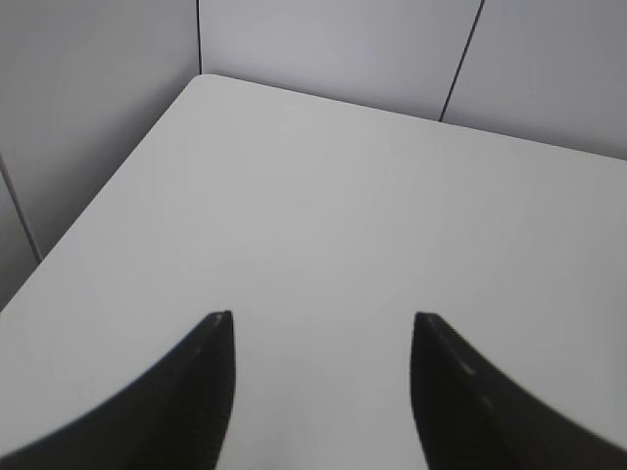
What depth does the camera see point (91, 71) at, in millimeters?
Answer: 477mm
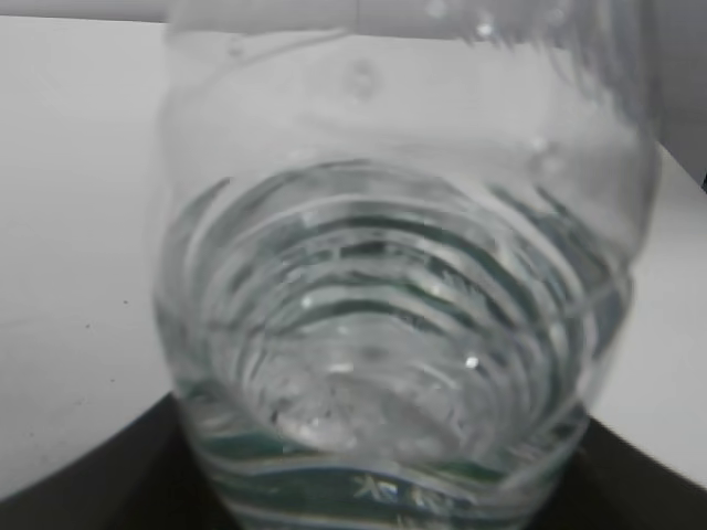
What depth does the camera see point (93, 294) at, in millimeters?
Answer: 184mm
